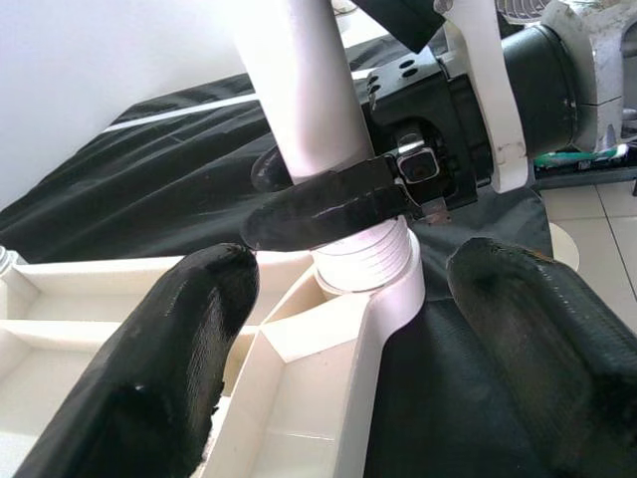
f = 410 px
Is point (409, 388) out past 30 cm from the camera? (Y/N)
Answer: N
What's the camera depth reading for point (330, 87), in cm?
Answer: 13 cm from the camera.
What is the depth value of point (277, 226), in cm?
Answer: Approximately 14 cm.
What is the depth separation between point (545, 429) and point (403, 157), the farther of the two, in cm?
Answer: Around 6 cm, I think.
